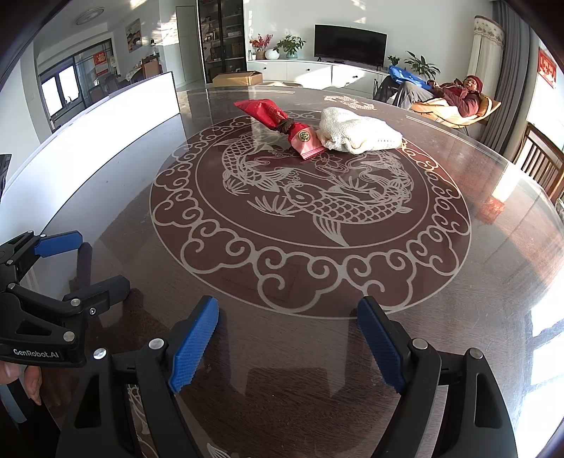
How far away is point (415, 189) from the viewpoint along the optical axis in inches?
7.52

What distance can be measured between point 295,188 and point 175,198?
11.3 centimetres

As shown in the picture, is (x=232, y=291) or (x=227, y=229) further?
(x=227, y=229)

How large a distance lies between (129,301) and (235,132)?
24.6 centimetres

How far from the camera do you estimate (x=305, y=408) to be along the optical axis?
0.282 feet

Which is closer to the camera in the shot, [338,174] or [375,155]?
[338,174]

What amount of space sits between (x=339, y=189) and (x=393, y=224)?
0.187 feet

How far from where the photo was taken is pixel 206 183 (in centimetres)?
19.4

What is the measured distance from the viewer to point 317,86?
219.9 cm

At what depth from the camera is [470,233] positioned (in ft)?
0.511

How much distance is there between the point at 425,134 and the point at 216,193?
0.370 metres

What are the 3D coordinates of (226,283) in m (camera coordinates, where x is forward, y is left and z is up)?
(0.131, 0.037, -0.026)

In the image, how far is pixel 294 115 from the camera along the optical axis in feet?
1.005

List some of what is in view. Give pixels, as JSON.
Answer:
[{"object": "table", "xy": [493, 282]}]

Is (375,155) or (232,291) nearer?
(232,291)

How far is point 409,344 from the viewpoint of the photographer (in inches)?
2.71

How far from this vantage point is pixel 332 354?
104 millimetres

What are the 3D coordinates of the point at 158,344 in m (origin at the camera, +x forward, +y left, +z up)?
(0.067, 0.050, -0.040)
